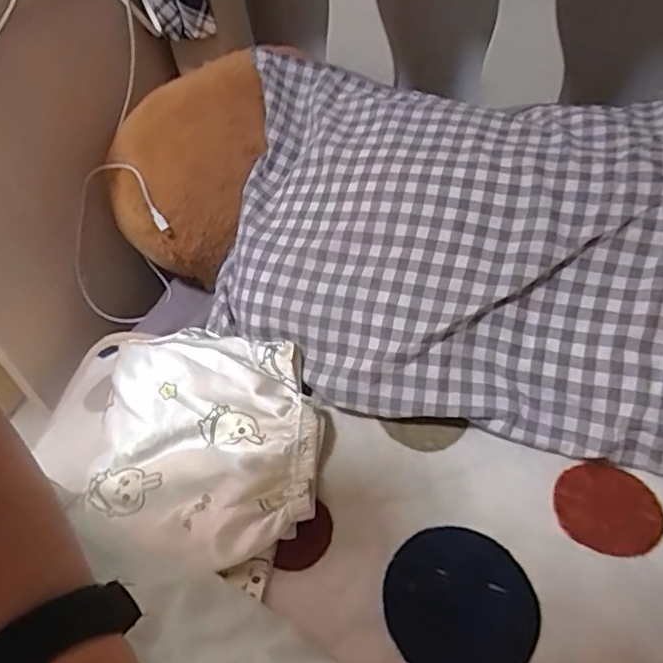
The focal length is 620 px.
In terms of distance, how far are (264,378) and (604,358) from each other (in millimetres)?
292

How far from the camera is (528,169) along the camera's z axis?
0.57m

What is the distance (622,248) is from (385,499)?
292 mm

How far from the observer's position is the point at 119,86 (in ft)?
2.18

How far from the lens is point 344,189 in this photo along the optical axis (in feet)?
2.01

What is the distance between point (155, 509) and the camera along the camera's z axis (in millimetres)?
546

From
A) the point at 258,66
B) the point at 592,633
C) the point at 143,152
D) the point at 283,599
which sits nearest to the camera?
the point at 592,633

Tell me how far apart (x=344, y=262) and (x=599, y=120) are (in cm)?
28.7

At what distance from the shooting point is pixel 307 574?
1.629 ft

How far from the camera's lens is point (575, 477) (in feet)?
1.71

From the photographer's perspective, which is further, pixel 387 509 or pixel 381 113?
pixel 381 113

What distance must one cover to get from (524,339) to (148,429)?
0.35 meters

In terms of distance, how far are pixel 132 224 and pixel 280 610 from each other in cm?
42.7

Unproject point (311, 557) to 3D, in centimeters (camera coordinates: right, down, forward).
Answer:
(-1.7, 18.1, 50.5)

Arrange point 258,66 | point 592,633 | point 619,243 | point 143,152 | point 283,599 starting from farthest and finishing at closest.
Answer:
point 258,66 > point 143,152 > point 619,243 > point 283,599 > point 592,633

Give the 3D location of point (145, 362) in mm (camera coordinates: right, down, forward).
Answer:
(-180, 30, 594)

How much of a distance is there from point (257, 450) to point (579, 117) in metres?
0.45

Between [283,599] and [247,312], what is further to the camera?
[247,312]

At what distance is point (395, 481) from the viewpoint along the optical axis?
53.7cm

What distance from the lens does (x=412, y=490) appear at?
530mm

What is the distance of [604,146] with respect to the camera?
0.58m

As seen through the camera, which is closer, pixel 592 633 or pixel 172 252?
pixel 592 633

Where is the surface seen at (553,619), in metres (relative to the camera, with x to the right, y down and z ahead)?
(0.156, 0.203, 0.451)
